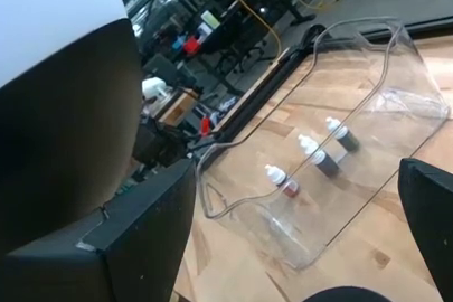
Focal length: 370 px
Q1. how far is the vial at <343, 135> off the gripper centerline, left or right? (in cm)
A1. 7.3 to the right

Q2. For the white cap at <274, 172>, what's the left/right correction for the gripper? (in cm)
A2. 0.8 to the left

Q3. How far must the jaws travel forward to reach the level of the vial at <343, 135>? (in cm)
A3. 29.4

